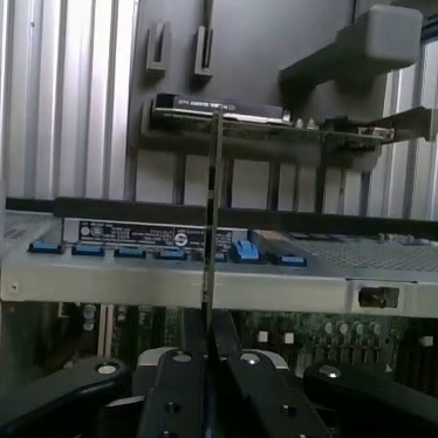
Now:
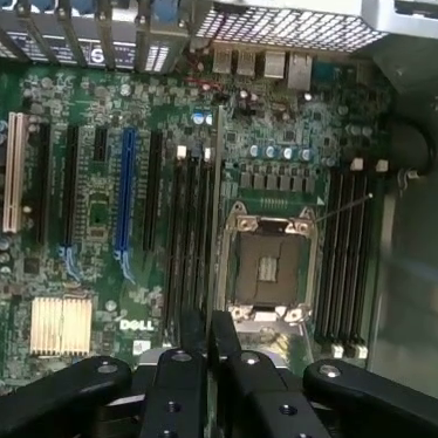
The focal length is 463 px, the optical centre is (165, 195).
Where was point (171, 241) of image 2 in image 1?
hidden
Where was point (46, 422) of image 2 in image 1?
on the gripper
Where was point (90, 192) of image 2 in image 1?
hidden
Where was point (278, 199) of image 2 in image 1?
hidden
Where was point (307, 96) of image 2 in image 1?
hidden
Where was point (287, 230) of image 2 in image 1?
hidden
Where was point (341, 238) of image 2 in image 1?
hidden
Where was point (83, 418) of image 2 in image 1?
on the gripper
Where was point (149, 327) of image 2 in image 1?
out of view
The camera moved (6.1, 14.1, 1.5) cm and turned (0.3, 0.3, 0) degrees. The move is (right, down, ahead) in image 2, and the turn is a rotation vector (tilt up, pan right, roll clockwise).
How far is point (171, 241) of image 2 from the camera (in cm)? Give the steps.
Same point in image 1: hidden, so can't triangulate
Depth by eye ≈ 35.5 cm
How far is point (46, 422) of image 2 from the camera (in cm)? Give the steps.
Same point in image 1: it moves with the camera, so can't triangulate
Depth by eye ≈ 8.9 cm
